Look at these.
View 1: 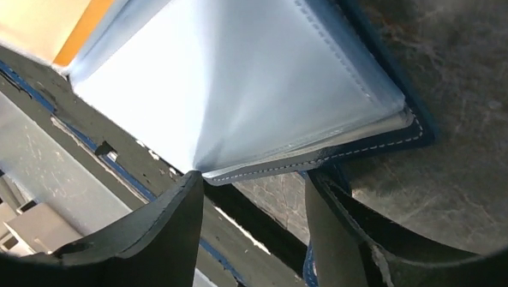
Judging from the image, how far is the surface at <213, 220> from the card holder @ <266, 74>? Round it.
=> around 6 in
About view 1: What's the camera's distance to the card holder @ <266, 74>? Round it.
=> around 4 in
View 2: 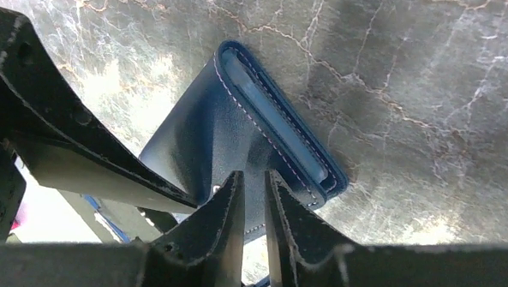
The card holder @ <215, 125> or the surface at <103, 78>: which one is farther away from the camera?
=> the surface at <103, 78>
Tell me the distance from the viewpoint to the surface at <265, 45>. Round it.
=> around 6 in
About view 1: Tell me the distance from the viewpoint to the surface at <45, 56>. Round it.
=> around 5 in
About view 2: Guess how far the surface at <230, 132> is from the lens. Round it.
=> around 6 in
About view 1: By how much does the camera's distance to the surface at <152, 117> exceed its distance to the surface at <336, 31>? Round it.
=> around 2 in
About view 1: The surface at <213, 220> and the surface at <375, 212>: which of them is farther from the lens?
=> the surface at <213, 220>
